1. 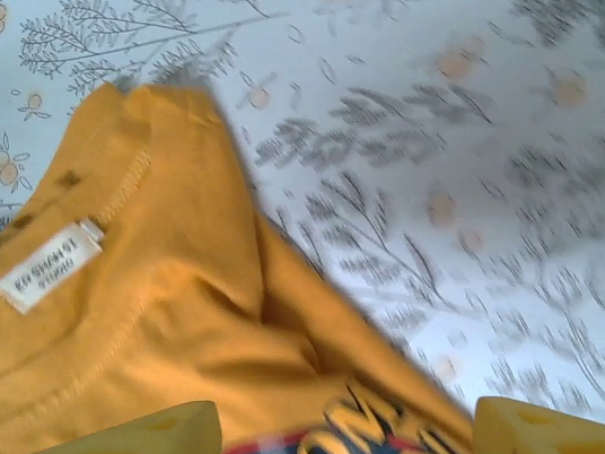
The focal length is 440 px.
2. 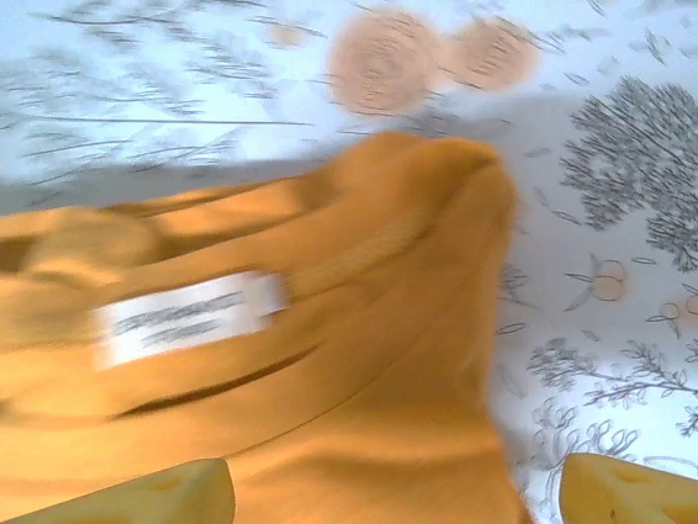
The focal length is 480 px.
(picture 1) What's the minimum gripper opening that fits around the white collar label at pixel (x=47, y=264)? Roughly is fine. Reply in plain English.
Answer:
Close to 17 millimetres.
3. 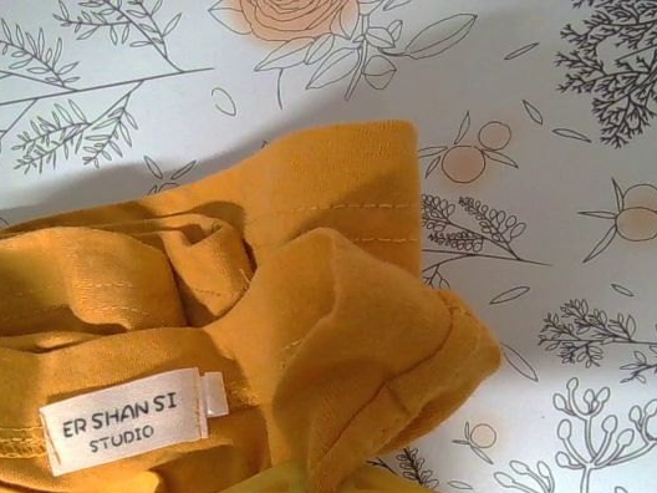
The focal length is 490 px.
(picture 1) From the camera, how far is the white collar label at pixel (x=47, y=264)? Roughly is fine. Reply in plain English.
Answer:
Close to 188 millimetres.
